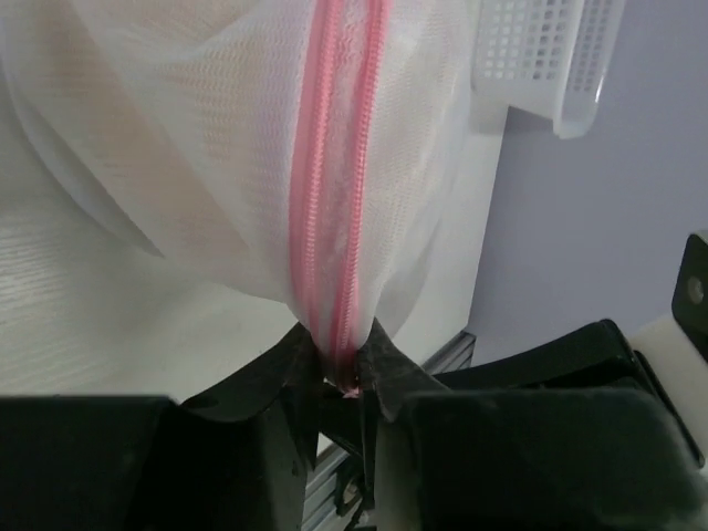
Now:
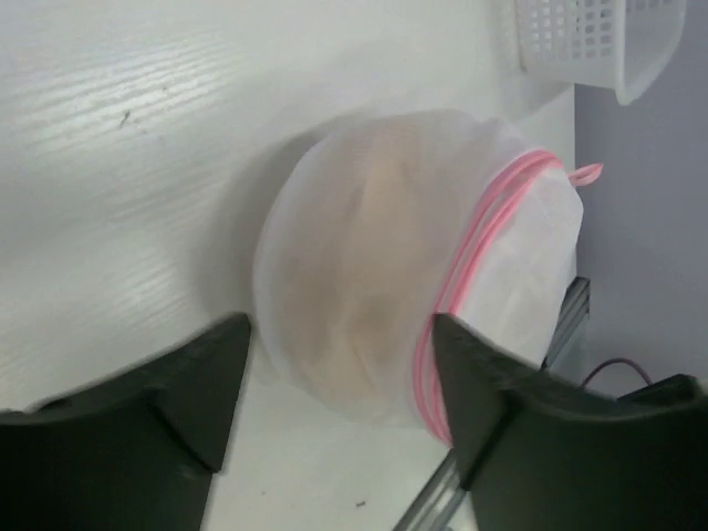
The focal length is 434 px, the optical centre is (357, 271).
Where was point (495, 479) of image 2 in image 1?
on the gripper
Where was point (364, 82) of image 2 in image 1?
out of view
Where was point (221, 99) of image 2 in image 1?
out of view
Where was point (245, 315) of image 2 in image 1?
on the gripper
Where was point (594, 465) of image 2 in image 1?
on the gripper
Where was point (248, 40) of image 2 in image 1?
out of view
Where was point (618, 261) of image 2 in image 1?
[506, 322]
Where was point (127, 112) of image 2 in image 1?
out of view
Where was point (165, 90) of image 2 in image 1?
out of view
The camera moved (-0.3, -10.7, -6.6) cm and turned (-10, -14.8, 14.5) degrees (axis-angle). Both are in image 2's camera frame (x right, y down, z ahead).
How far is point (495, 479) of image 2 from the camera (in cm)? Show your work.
Match in image 1: it moves with the camera, so can't triangulate
Depth: about 8.3 cm
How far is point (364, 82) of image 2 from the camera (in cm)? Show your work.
Match in image 1: out of view, so can't triangulate
Depth: about 29.3 cm
